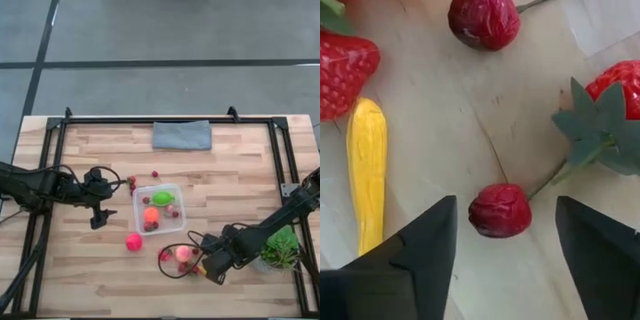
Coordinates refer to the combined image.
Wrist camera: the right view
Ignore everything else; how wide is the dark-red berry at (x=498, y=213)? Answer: Approximately 2.2 centimeters
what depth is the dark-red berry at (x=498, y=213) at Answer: Approximately 9.8 centimeters
